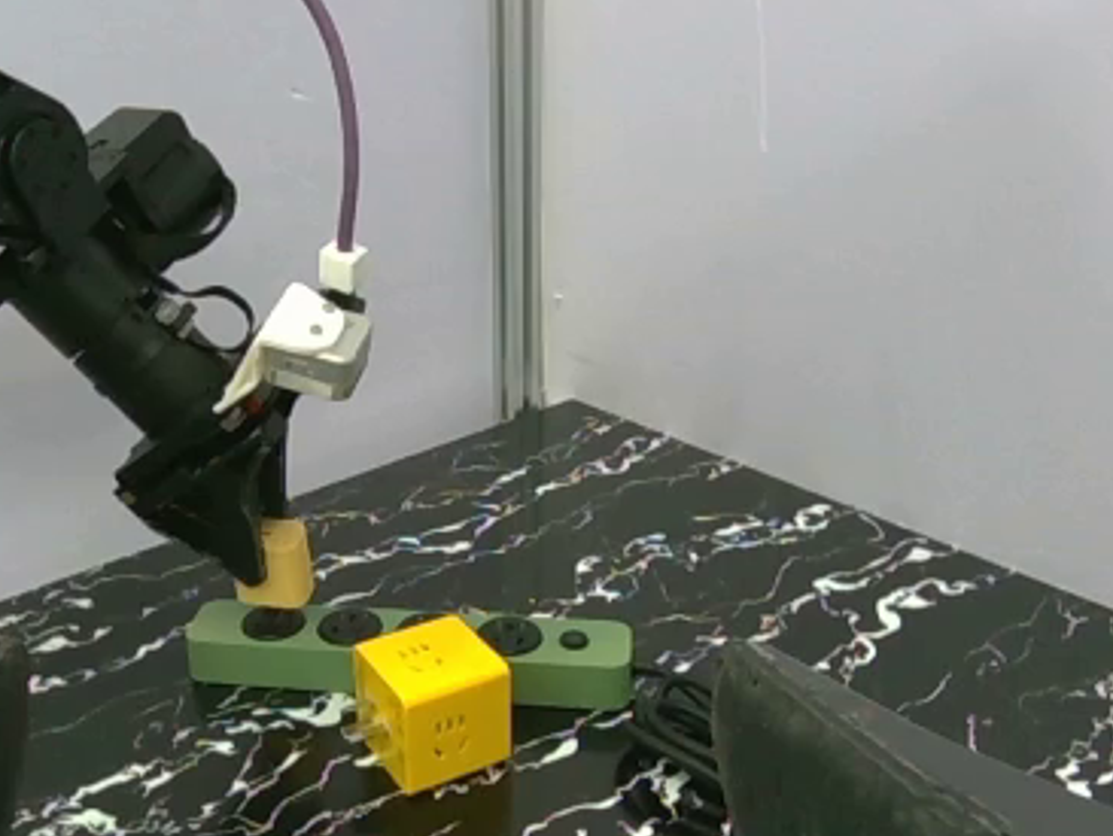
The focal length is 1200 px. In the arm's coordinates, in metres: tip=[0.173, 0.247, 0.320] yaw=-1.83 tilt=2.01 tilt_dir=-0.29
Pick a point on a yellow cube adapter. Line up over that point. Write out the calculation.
Yellow cube adapter: pixel (433, 685)
Going straight down, the gripper lands: below the image
Offset right in the image ≈ 0.011 m
Offset up in the image ≈ 0.358 m
Image right, in the arm's axes = (cos(yaw), sin(yaw)) = (cos(-1.83), sin(-1.83)) = (-0.256, -0.967)
Image up, in the arm's axes = (-sin(yaw), cos(yaw)) = (0.967, -0.256)
Move = offset right × image right + offset up × image up = 0.011 × (-0.256, -0.967) + 0.358 × (0.967, -0.256) = (0.343, -0.102) m
Target = tip + move = (0.173, 0.247) + (0.343, -0.102) = (0.516, 0.145) m
Length of the move = √(0.343² + (-0.102)²) = 0.358 m
Lined up before moving (within 0.02 m)? 0.358 ≥ 0.02, so no
